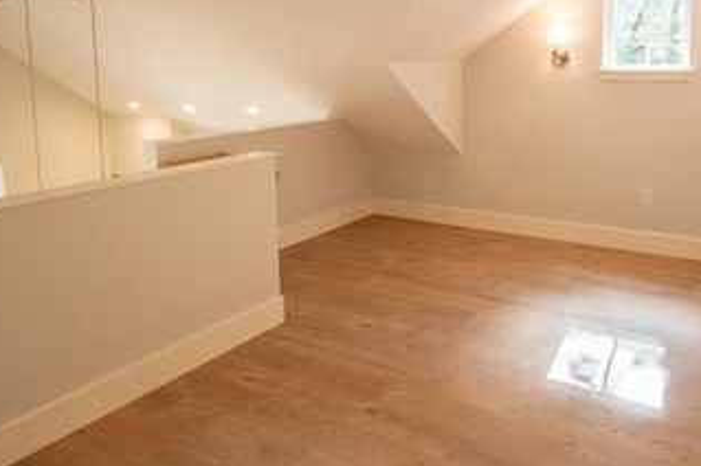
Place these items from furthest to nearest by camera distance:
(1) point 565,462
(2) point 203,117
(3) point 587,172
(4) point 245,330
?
(2) point 203,117
(3) point 587,172
(4) point 245,330
(1) point 565,462

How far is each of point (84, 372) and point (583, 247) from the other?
4.08 metres

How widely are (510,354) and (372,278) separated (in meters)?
1.49

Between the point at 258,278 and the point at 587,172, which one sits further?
the point at 587,172

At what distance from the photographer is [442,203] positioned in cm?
627

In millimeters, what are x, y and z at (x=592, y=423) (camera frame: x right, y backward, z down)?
(1041, -2837, 812)

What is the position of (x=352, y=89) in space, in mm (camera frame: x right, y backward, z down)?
(17, -5183, -1172)

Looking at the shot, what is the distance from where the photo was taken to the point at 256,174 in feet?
11.9

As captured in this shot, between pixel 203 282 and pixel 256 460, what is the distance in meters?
1.07

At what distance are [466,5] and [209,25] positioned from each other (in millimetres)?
1896

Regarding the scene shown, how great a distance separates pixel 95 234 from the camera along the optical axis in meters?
2.78

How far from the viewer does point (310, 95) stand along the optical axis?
220 inches

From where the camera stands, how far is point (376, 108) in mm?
5477

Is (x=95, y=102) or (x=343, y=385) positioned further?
(x=95, y=102)

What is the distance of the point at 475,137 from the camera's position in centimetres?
590

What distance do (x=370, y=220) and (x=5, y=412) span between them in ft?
13.9

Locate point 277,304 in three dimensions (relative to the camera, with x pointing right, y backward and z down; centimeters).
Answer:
(-43, -391, 42)

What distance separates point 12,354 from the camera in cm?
254

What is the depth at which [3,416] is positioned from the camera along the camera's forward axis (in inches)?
100

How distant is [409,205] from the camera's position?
21.2ft

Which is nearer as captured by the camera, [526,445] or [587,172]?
[526,445]

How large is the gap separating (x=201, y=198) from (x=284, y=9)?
1681 mm

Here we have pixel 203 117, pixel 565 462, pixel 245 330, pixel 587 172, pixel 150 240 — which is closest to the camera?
pixel 565 462
